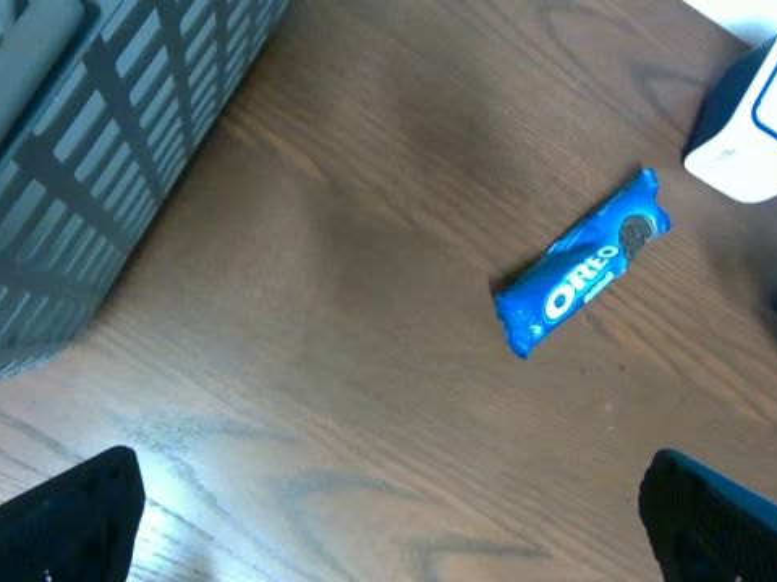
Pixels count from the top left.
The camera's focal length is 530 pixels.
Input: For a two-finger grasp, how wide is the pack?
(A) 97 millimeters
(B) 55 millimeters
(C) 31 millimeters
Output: B
